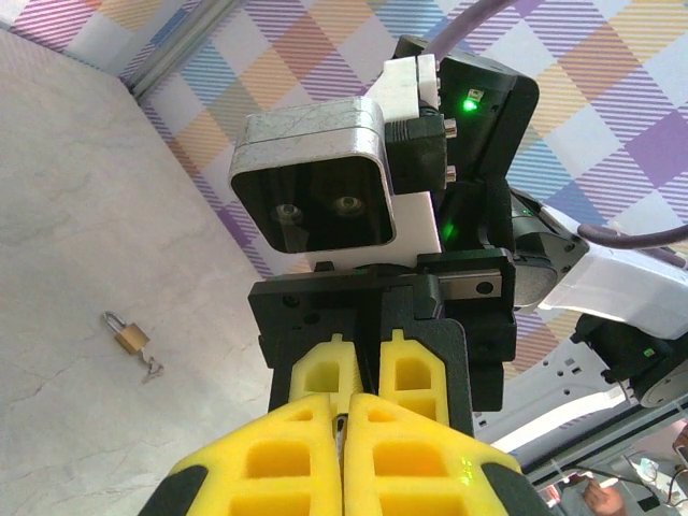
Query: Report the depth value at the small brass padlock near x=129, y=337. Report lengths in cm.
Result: 39.7 centimeters.
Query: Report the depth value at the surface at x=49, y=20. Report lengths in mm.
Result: 612 millimeters.
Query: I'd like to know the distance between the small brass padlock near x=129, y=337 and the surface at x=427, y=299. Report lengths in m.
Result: 0.350 meters.
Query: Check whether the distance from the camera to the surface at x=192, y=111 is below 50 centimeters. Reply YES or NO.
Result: NO.
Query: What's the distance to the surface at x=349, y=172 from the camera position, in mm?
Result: 108 millimeters.
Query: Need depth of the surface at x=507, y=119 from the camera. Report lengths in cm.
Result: 19.6 centimeters.
